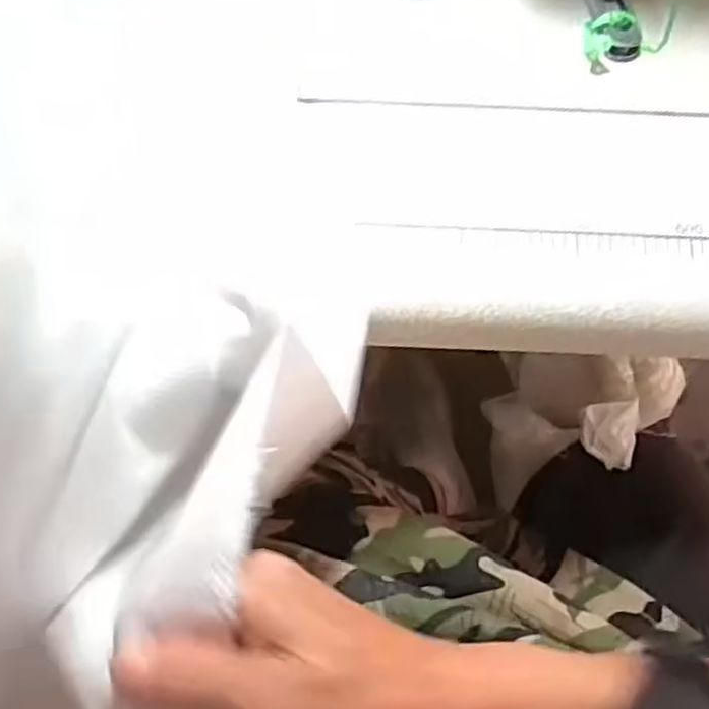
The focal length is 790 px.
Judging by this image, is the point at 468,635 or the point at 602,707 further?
the point at 468,635

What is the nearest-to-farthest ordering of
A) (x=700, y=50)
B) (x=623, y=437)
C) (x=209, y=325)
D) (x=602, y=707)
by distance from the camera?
1. (x=602, y=707)
2. (x=209, y=325)
3. (x=700, y=50)
4. (x=623, y=437)

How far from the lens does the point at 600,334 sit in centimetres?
33.9

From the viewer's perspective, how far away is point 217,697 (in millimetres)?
253

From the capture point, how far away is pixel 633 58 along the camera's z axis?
14.79 inches

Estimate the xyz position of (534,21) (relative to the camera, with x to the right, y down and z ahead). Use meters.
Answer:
(0.089, -0.161, 0.391)

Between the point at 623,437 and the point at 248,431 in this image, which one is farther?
the point at 623,437

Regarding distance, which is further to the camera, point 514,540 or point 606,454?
point 514,540

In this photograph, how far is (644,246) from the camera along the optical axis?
33.5 centimetres

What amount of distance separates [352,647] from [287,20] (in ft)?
0.934

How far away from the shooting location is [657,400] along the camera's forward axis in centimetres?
49.9

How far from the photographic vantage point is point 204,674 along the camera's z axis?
253mm

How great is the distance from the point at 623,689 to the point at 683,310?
162 millimetres

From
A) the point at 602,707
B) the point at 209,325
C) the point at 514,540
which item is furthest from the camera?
the point at 514,540

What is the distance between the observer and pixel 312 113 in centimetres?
36.7

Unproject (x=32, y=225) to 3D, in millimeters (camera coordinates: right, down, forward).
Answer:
(-135, -53, 354)

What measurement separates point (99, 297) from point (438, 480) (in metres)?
0.540

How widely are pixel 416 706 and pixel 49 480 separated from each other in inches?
6.92

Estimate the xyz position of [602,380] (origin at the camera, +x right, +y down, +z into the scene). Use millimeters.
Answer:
(161, 18, 499)

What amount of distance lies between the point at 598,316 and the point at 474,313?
54mm

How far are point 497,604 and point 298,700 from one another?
21.0 centimetres

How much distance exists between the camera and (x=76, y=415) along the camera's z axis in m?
0.327

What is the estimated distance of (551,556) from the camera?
21.03 inches
